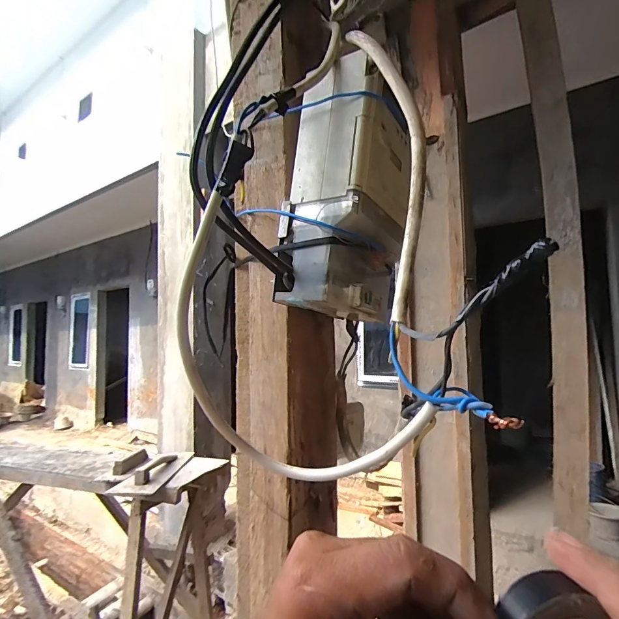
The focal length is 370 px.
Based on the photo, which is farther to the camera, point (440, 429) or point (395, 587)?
point (440, 429)

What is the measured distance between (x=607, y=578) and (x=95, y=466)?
182.9 centimetres

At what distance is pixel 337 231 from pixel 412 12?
179.4 centimetres

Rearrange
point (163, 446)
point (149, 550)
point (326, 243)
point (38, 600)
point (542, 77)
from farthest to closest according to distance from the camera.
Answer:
point (163, 446)
point (149, 550)
point (542, 77)
point (38, 600)
point (326, 243)

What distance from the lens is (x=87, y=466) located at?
5.072ft

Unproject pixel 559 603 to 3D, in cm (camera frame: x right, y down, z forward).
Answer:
(9.9, 11.7, 14.5)

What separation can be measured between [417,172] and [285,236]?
0.418 feet

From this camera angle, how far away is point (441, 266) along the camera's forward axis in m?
1.52

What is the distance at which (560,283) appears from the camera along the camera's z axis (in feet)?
4.71

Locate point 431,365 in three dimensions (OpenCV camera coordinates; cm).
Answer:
(50.3, 22.9, 151.0)

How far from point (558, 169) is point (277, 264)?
63.63 inches

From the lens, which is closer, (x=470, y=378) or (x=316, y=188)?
(x=316, y=188)

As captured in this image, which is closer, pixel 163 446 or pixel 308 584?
pixel 308 584

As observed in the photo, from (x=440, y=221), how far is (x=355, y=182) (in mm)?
1356

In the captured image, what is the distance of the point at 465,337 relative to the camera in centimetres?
144.3

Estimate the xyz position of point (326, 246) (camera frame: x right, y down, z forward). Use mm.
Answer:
(14, -54, 318)

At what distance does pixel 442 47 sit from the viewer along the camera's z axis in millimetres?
1528

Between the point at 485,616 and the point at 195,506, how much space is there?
5.448 feet

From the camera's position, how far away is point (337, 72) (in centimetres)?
33.9

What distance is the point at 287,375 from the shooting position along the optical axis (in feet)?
1.16

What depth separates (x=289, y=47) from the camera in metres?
0.38

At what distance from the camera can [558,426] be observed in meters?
1.43

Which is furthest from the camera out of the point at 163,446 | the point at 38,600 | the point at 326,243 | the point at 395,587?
the point at 163,446
